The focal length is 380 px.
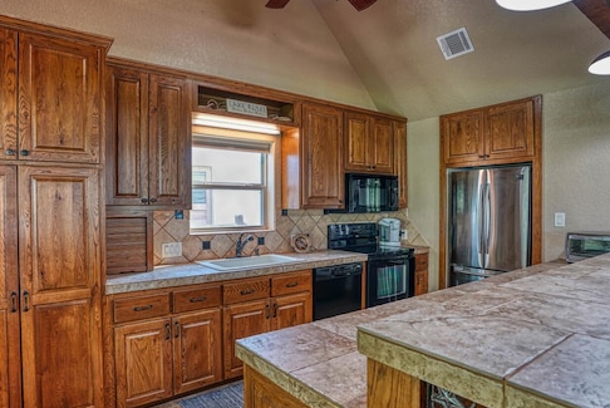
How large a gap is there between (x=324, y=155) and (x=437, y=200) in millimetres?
1523

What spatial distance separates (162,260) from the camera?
10.1ft

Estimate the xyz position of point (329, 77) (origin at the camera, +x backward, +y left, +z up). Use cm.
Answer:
(-422, -27, 139)

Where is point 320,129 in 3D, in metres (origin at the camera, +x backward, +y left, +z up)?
(-3.79, -0.15, 0.73)

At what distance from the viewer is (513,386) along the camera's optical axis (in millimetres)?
557

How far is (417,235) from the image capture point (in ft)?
15.2

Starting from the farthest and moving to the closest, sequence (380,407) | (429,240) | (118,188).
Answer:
1. (429,240)
2. (118,188)
3. (380,407)

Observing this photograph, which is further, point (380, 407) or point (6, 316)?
point (6, 316)

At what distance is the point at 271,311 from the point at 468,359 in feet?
8.30

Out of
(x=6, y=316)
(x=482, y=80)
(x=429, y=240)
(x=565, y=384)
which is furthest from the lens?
(x=429, y=240)

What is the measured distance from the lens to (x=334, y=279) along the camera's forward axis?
11.3ft

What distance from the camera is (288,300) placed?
3.13m

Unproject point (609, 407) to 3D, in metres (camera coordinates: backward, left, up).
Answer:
(-0.49, -0.39, -0.26)

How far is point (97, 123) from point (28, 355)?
1398 millimetres

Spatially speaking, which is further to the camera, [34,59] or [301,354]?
[34,59]

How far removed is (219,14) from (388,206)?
2616 millimetres

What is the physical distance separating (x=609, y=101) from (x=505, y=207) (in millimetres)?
1191

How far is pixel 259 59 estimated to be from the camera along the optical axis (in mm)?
3663

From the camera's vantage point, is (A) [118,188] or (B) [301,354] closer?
(B) [301,354]

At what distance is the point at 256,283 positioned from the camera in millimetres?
2959

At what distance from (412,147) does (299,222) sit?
5.72 feet

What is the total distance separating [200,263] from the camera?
127 inches

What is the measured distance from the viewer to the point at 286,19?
12.3ft
